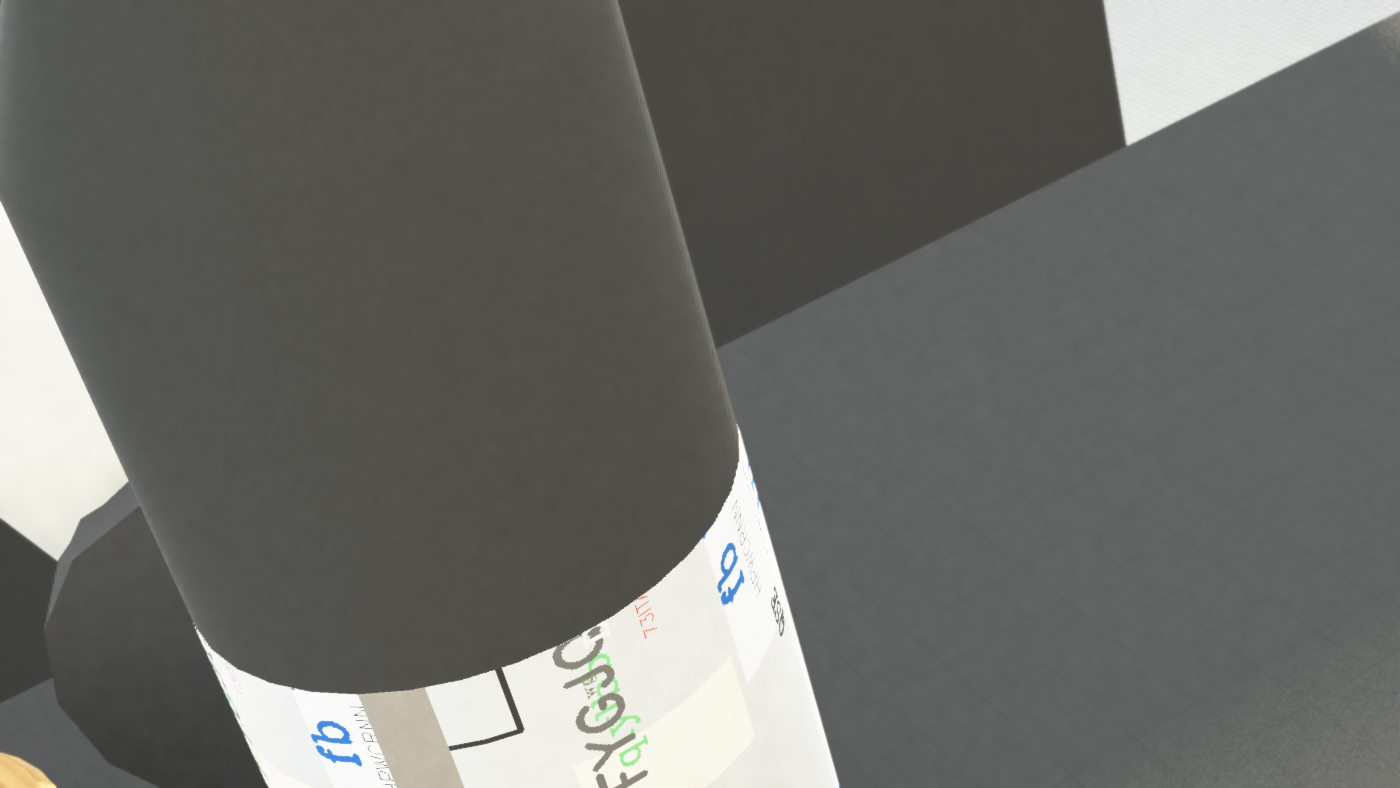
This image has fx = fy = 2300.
lens-to-spot at (740, 550) distance (centimetres)	34.2
the spot at (36, 561) depth from viewpoint (centimetres)	98.4
depth order the spot at (27, 786) vs the spot at (409, 113) - farther	spot at (27, 786)
line length the spot at (409, 113) to the spot at (66, 304) (centimetres)	5.7
straight-line distance the spot at (27, 786) to the spot at (740, 550) (centimetres)	12.0
